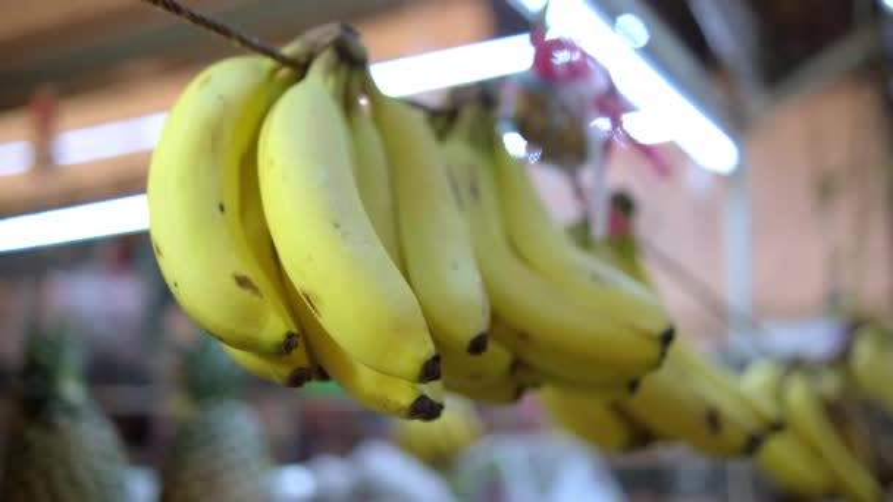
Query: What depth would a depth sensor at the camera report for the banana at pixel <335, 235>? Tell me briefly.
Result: Estimated at 686 mm.
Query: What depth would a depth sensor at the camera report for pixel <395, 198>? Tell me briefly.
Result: Estimated at 793 mm.
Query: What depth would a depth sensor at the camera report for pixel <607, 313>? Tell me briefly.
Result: Estimated at 862 mm.
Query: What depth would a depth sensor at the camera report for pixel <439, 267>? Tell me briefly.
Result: Estimated at 750 mm.
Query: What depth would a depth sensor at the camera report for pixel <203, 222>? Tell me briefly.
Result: Estimated at 709 mm.
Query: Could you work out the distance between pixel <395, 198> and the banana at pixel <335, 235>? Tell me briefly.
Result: 112 mm or so.
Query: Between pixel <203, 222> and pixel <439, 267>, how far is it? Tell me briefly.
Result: About 126 mm.
